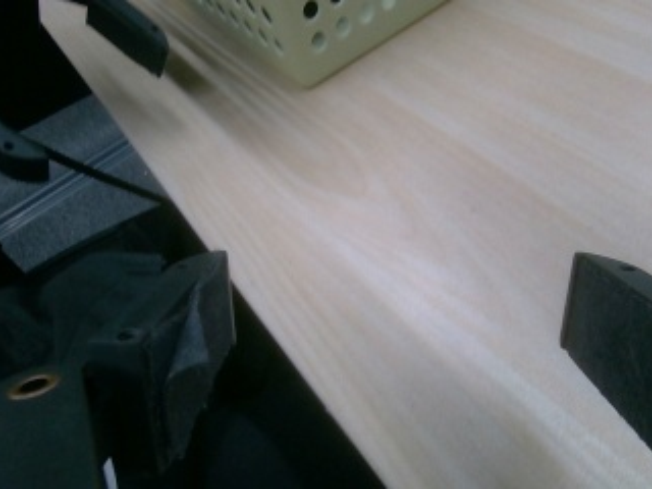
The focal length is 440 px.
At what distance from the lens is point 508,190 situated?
16.8 cm

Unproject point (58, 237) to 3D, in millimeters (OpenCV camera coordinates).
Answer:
(-664, -18, 1144)

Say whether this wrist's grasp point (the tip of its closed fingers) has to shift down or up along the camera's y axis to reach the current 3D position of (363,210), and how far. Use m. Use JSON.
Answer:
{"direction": "up", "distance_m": 0.020}

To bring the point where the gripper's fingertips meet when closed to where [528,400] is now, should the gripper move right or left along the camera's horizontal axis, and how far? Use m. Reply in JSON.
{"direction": "right", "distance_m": 0.043}

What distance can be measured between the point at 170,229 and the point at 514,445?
286 mm

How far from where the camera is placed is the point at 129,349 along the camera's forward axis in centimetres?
6.4

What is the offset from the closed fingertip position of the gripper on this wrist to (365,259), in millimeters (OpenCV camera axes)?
(-1, -1, 54)

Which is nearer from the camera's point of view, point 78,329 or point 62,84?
point 78,329

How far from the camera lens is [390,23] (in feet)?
0.750

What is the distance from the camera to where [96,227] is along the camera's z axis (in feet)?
3.720

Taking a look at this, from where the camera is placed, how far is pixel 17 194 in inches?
50.19

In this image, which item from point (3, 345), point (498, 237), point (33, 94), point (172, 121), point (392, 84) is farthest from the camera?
point (33, 94)

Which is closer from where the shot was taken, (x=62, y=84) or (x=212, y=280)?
(x=212, y=280)

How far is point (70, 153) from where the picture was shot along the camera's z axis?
1229mm

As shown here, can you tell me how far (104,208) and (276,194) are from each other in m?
1.114

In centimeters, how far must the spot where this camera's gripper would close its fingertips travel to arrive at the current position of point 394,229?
6.1

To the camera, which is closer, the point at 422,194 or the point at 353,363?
the point at 353,363

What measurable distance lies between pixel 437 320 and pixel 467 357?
0.016 metres

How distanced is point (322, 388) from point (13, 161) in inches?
5.54

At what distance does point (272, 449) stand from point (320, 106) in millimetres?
183

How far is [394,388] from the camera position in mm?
137

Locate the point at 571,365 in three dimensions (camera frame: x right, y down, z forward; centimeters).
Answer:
(7.4, 3.6, 12.8)

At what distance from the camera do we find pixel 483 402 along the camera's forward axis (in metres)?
0.128

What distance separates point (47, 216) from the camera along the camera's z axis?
1.192 meters

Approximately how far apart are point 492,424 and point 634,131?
132 mm

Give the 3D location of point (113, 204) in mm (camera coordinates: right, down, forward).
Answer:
(-541, -102, 1166)

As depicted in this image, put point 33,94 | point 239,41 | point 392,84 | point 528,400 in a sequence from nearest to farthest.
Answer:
point 528,400 → point 392,84 → point 239,41 → point 33,94
